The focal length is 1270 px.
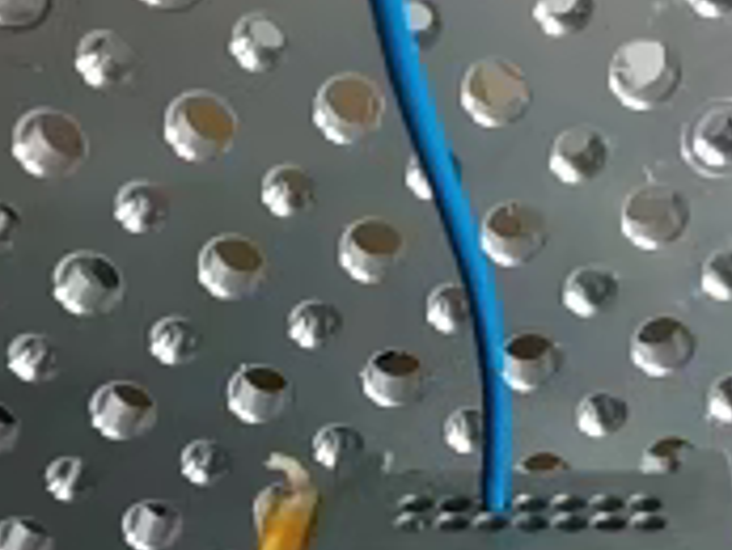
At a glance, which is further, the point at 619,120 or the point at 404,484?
the point at 619,120

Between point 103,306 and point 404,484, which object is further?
point 103,306

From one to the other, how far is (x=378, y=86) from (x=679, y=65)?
0.041 meters

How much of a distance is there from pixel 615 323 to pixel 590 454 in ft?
0.072

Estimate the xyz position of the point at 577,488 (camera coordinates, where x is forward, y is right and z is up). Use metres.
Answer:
(0.126, 0.021, -0.022)

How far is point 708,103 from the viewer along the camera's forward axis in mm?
172

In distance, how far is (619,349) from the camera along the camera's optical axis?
0.185 m

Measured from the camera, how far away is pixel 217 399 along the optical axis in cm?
19.1

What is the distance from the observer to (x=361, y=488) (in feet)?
0.428

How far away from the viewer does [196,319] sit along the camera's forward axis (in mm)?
186

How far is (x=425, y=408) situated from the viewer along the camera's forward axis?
0.190 metres

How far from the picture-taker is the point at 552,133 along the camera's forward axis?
0.572 feet

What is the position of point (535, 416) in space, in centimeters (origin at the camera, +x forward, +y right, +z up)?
(19.0, 2.5, -2.1)

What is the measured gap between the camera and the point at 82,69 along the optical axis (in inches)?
6.88

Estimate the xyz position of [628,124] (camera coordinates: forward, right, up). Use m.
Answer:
(0.174, 0.036, 0.021)

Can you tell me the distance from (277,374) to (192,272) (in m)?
0.021

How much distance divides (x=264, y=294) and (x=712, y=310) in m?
0.065

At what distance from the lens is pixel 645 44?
0.567 ft

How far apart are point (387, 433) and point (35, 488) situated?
5.4cm

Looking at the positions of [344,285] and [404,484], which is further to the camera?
[344,285]

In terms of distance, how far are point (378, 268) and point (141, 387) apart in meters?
0.039
